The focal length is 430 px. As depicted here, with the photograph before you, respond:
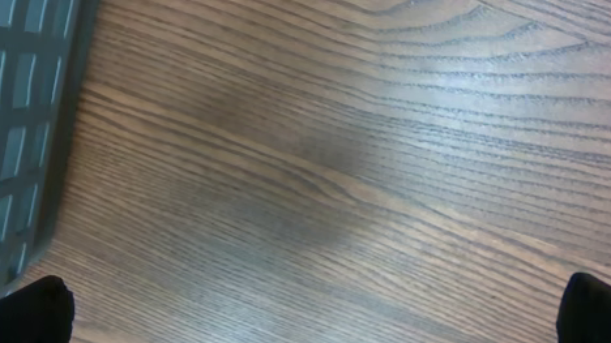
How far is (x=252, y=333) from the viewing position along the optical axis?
0.290 meters

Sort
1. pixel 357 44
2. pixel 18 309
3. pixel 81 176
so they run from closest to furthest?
1. pixel 18 309
2. pixel 357 44
3. pixel 81 176

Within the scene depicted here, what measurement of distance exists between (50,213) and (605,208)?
348 mm

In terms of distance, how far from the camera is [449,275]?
0.273 m

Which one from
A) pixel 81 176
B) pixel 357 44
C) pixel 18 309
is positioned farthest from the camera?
pixel 81 176

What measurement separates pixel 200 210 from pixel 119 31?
0.409 ft

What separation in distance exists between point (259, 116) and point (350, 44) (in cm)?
7.1

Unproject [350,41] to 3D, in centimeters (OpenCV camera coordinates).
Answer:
(2.7, -7.8, 25.2)

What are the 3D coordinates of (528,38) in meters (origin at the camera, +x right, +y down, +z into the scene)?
(0.129, -0.077, 0.244)

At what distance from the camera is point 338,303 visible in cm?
28.2

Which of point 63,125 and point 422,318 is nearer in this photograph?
point 63,125

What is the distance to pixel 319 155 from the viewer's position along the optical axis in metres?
0.265

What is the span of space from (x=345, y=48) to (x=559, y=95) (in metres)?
0.129

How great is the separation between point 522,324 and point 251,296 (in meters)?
0.175

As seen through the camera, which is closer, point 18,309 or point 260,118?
point 18,309

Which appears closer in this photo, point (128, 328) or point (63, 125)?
point (63, 125)

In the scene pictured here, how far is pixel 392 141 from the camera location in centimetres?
26.1

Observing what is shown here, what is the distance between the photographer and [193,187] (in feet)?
0.901

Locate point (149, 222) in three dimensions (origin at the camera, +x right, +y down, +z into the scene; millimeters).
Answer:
(-104, 34, 281)

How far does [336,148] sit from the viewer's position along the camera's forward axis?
26.4 centimetres

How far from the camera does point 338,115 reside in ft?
0.853

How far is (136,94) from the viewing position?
0.267m

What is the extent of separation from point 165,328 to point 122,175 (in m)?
0.110
